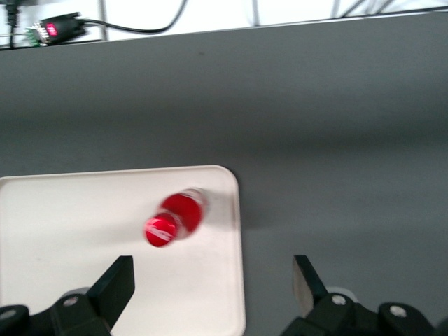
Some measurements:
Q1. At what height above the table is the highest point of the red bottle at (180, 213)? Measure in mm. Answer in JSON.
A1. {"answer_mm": 137}

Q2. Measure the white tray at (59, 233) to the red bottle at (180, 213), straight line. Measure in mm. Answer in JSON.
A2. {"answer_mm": 233}

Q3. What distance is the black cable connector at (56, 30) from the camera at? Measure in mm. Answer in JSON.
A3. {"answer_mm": 441}

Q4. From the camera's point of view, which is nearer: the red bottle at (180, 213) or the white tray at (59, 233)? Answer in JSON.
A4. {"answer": "red bottle"}

